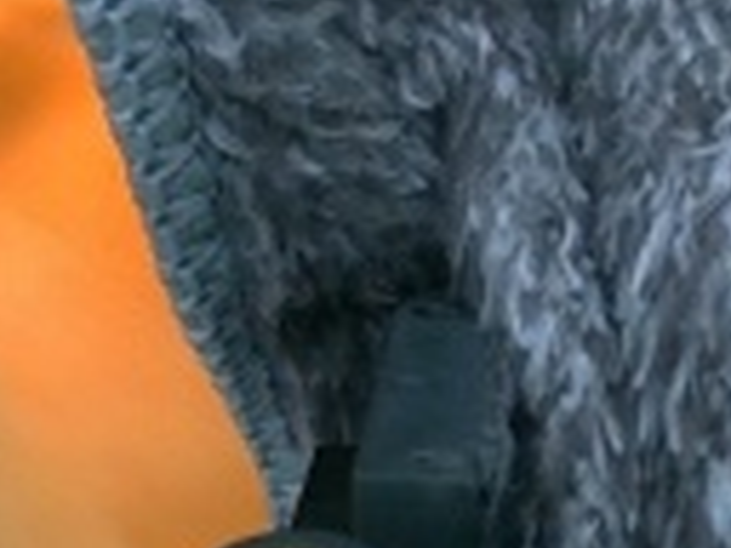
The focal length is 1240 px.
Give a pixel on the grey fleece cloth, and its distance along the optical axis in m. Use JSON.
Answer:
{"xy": [596, 42], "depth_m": 0.090}

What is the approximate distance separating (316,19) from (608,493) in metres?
0.039

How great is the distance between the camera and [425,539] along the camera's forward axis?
0.074 meters

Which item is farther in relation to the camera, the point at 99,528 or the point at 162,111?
the point at 99,528

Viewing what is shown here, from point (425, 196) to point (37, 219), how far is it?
0.040 m

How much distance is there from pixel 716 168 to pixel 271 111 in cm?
3.2

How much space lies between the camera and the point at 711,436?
0.267ft

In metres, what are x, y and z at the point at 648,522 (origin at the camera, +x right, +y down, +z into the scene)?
(0.020, 0.017, 0.083)

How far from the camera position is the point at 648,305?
3.36 inches

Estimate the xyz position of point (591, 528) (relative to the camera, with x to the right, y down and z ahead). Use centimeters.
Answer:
(1.5, 1.7, 8.2)

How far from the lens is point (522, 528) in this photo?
0.272ft

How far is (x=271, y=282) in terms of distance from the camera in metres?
0.095

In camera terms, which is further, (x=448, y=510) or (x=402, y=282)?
(x=402, y=282)

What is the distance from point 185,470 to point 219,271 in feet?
0.082

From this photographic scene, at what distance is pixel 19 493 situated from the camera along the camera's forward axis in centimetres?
11.6

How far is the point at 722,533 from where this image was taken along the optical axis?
0.080 meters

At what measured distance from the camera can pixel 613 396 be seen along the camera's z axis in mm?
85
